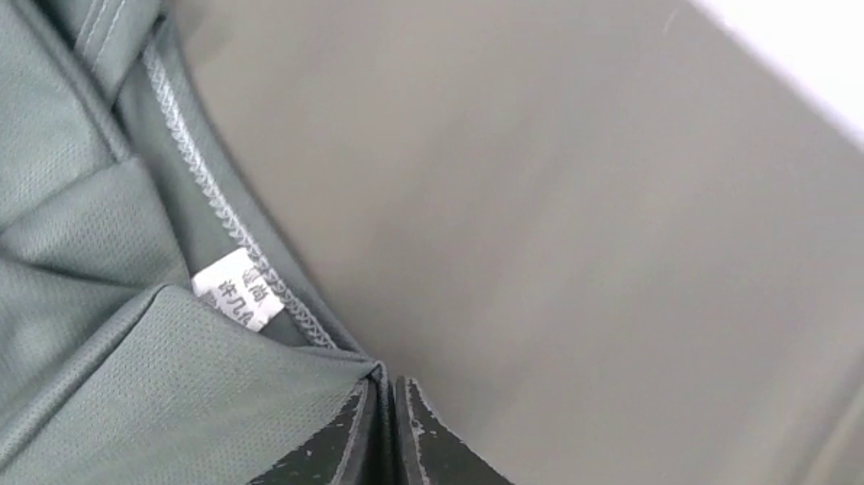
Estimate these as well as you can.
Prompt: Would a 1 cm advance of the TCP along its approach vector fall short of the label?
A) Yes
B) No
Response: A

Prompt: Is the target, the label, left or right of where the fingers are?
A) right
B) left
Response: B

